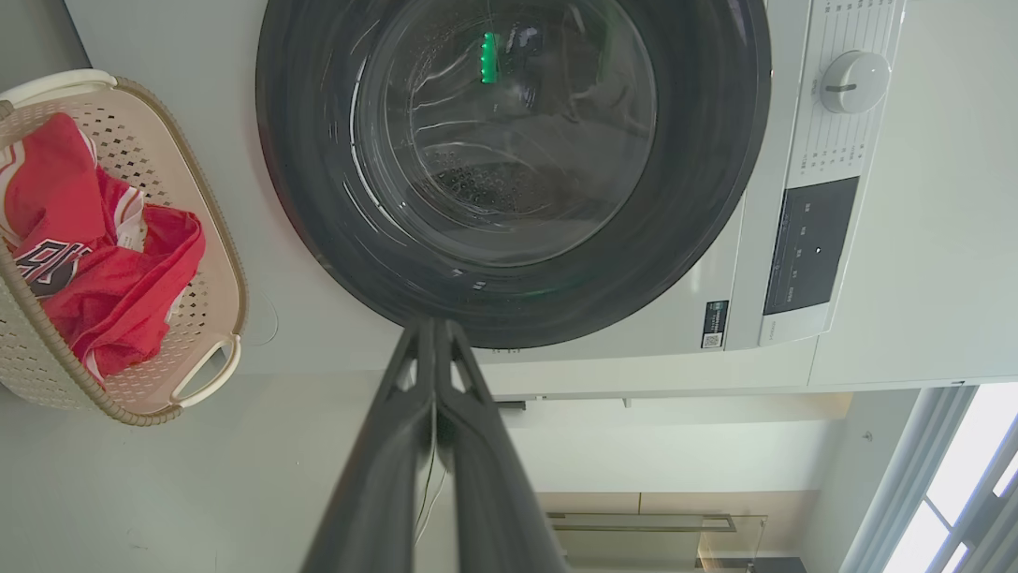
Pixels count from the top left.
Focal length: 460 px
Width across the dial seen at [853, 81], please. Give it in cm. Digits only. 5.9
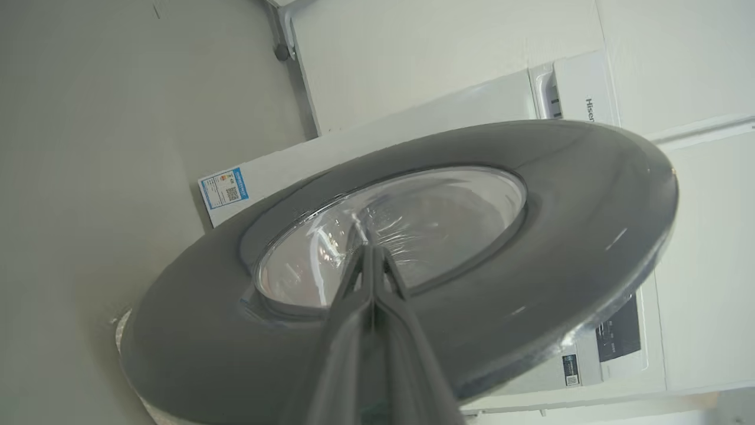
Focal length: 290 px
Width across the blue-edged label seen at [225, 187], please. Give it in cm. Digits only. 7.0
